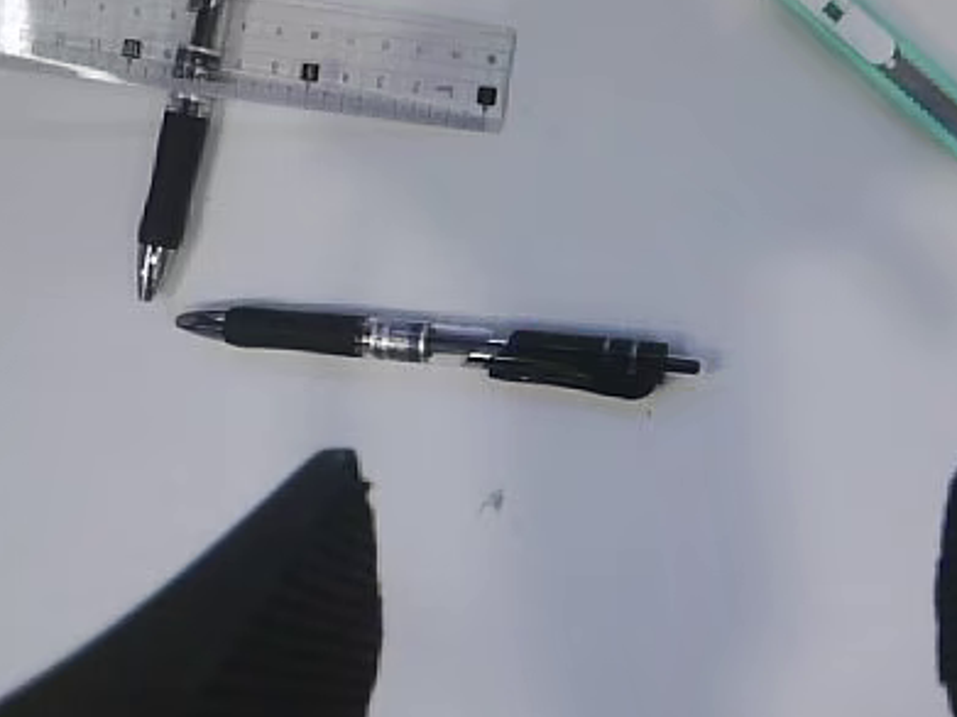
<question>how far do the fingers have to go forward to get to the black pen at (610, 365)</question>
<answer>176 mm in the pointing direction.</answer>
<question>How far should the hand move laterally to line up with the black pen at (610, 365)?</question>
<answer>Just about 7 mm left.</answer>
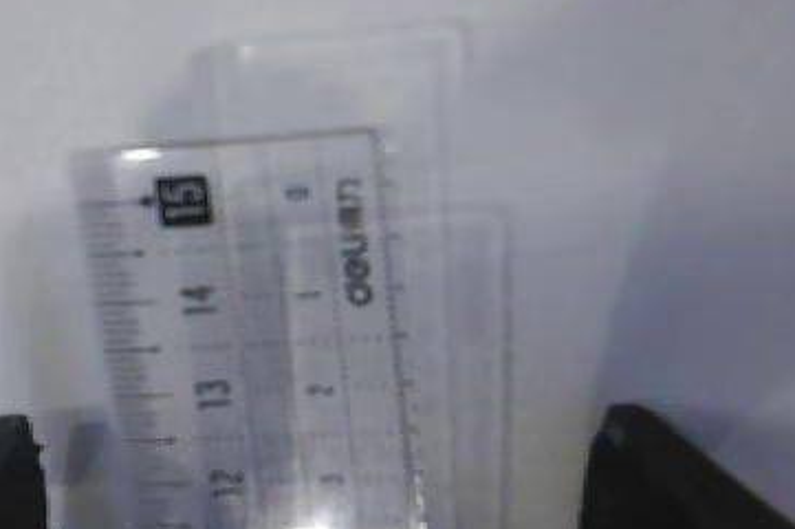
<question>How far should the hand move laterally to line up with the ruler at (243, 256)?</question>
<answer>Just about 6 mm left.</answer>
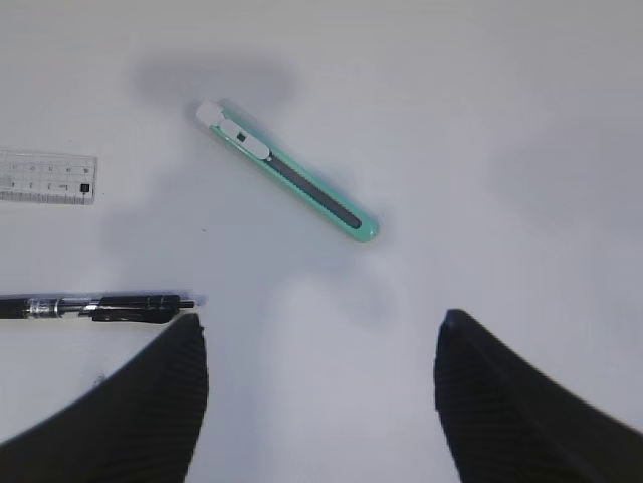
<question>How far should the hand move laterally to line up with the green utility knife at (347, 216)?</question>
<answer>Just about 20 mm right.</answer>
